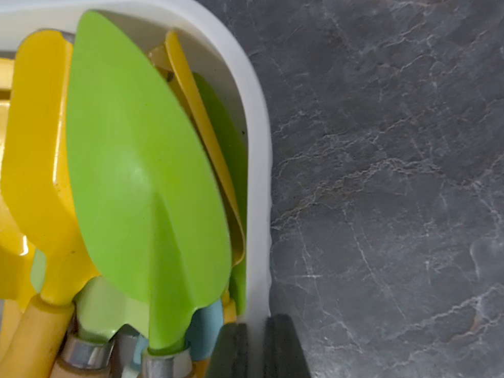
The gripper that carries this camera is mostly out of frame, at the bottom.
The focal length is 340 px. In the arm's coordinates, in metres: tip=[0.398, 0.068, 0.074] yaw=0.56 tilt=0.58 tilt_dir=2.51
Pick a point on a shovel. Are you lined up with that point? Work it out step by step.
Shovel: at (147, 196)
Where the gripper would land: (256, 350)
Error right in the image ≈ -0.039 m
Error up in the image ≈ 0.038 m
Image right, in the arm's axes = (cos(yaw), sin(yaw)) = (cos(0.56), sin(0.56)) = (0.847, 0.531)
Image up, in the arm's axes = (-sin(yaw), cos(yaw)) = (-0.531, 0.847)
Move = error right · image right + error up · image up = -0.039 · (0.847, 0.531) + 0.038 · (-0.531, 0.847) = (-0.053, 0.011) m
New position = tip + move = (0.398, 0.068) + (-0.053, 0.011) = (0.345, 0.079) m
Length of the move = √((-0.053)² + 0.011²) = 0.054 m
Lined up (within 0.02 m)? 0.054 ≥ 0.02, so no
